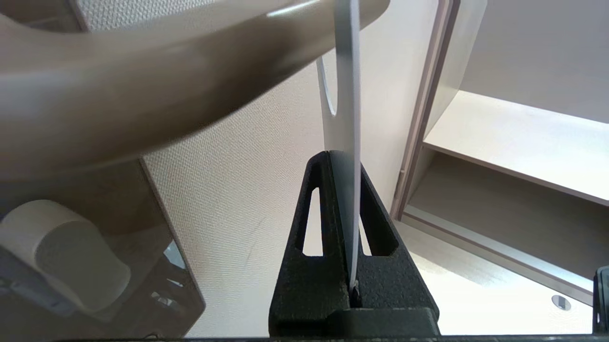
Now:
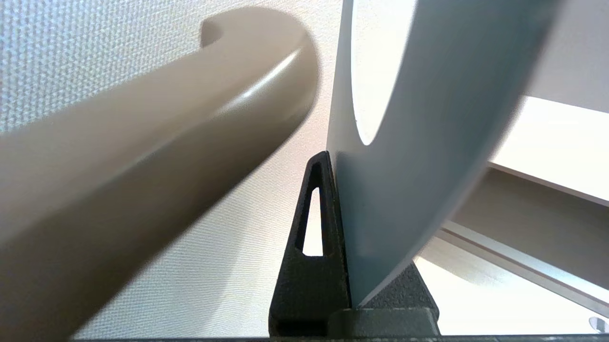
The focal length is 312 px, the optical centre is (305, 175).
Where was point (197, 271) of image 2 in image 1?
[240, 205]
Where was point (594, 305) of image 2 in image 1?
[556, 284]
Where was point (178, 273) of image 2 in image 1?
[228, 201]
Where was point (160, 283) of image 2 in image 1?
[215, 207]
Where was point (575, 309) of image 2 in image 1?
[538, 290]
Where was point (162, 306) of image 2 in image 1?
[214, 230]
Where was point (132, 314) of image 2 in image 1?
[193, 230]
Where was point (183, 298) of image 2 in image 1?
[228, 227]
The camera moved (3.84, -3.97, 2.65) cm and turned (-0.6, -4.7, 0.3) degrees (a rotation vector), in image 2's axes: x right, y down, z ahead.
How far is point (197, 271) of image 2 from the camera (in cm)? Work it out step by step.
In image 1: (240, 205)
Lens distortion: small
Corrected for the turn = (240, 205) rotated by (0.6, 4.7, -0.3) degrees = (267, 202)
Parallax in x = 267 − 197 = 70 px
Pixels from centre = 267 − 305 = -38 px
Depth = (focal length × move right − pixels from centre × move ahead) / parallax = (312 × 3.84 − (-38) × 2.65) / 70 = (1198.08 − (-100.7)) / 70 = 1298.78 / 70 = 18.6 cm
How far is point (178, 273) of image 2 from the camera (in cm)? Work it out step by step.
In image 1: (228, 201)
Lens distortion: small
Corrected for the turn = (228, 201) rotated by (0.6, 4.7, -0.3) degrees = (255, 198)
Parallax in x = 255 − 178 = 77 px
Pixels from centre = 255 − 305 = -50 px
Depth = (focal length × move right − pixels from centre × move ahead) / parallax = (312 × 3.84 − (-50) × 2.65) / 77 = (1198.08 − (-132.5)) / 77 = 1330.58 / 77 = 17.3 cm
